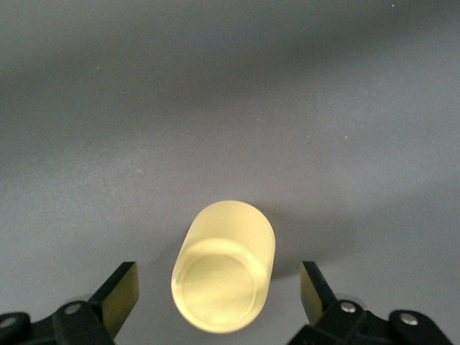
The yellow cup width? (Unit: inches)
approximately 2 inches
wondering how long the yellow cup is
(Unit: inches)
approximately 4 inches
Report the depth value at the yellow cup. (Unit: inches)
approximately 6 inches
